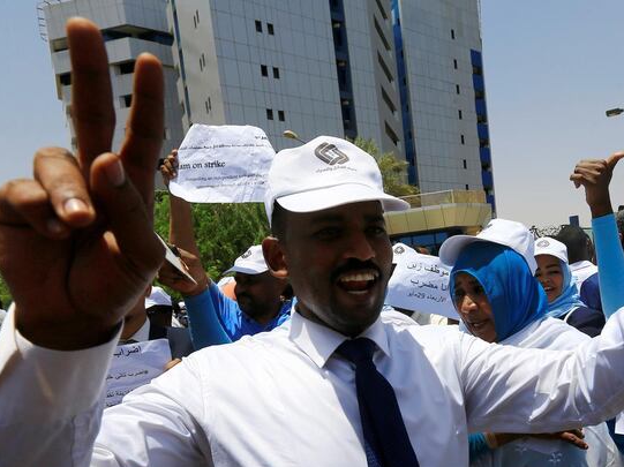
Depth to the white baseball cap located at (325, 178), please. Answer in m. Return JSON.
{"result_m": 1.169}
